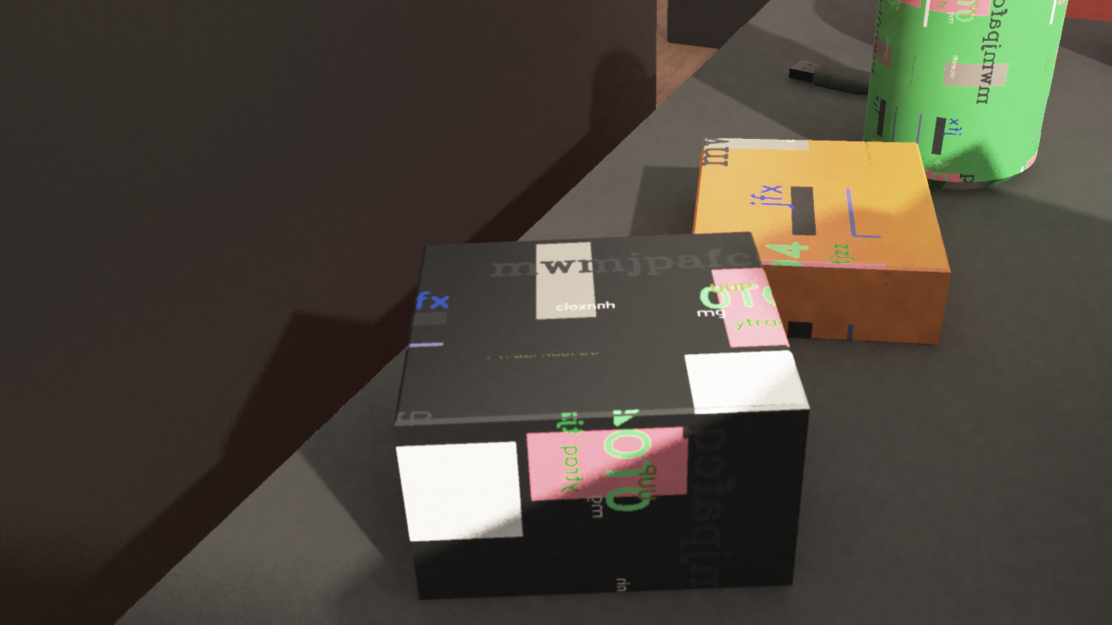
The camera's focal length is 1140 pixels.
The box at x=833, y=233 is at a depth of 13 inches.
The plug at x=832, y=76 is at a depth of 19 inches.
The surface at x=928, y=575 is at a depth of 10 inches.
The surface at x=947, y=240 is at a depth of 15 inches.
